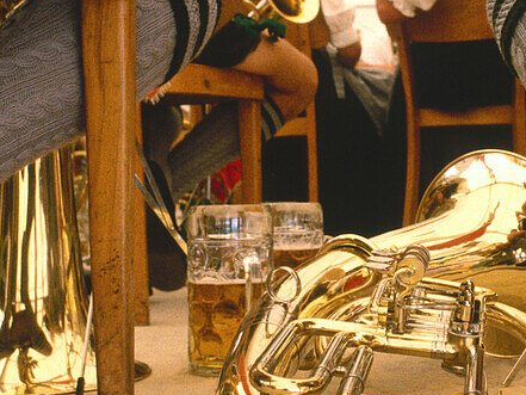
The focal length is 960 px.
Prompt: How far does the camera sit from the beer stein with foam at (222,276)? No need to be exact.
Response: 112 centimeters

